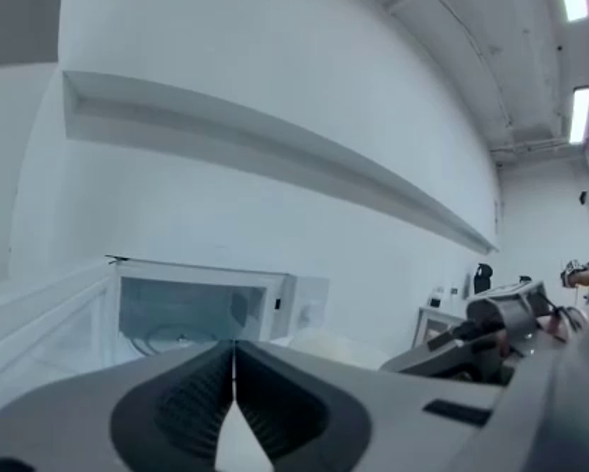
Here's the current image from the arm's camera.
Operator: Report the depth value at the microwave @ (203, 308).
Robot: 57.5 centimetres.
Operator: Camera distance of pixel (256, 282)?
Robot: 40.6 centimetres.
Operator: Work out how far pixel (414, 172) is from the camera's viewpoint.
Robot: 113.9 centimetres.
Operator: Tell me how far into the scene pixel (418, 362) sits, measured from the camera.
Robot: 16.5 centimetres.
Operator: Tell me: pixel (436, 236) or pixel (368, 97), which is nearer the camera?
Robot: Pixel (368, 97).
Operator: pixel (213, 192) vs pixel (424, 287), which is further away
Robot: Pixel (424, 287).
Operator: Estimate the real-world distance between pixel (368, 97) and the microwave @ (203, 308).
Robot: 112.6 centimetres.
